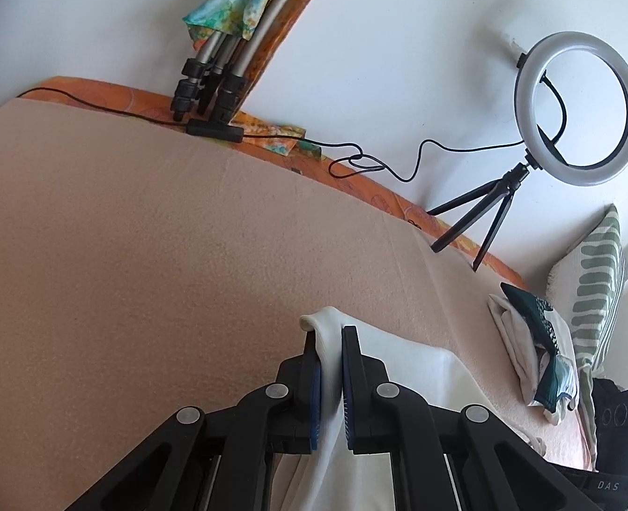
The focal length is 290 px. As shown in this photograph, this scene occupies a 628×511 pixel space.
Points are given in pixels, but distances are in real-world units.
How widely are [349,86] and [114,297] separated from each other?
1.181 ft

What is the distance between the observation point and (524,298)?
361 millimetres

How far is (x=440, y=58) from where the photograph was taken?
30.1cm

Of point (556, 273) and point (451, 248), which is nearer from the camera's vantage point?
point (451, 248)

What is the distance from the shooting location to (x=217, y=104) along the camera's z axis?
285 millimetres

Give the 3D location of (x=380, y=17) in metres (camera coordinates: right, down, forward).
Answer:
(0.078, -0.299, 0.261)

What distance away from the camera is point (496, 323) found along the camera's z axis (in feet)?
1.212

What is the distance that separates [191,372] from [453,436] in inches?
5.20

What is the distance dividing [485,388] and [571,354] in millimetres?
313

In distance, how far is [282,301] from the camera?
0.204m

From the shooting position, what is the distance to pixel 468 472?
0.048 metres

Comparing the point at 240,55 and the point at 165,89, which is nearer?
the point at 240,55

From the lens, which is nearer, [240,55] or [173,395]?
[173,395]

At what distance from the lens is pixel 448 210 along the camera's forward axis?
52.1cm

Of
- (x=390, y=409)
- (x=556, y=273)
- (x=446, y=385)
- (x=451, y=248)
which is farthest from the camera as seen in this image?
(x=556, y=273)

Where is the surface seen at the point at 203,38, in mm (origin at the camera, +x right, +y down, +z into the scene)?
(-119, -225, 221)

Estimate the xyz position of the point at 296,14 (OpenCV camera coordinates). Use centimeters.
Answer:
(-2.4, -26.1, 23.0)

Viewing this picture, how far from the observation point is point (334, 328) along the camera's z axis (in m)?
0.116

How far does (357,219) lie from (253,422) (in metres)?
0.293

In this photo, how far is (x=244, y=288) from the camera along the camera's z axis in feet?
0.639

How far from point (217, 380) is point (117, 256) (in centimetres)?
10.1

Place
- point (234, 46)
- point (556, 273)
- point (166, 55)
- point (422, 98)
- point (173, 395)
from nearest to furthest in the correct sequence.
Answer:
point (173, 395) → point (234, 46) → point (166, 55) → point (422, 98) → point (556, 273)

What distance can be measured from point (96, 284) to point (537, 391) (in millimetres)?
459
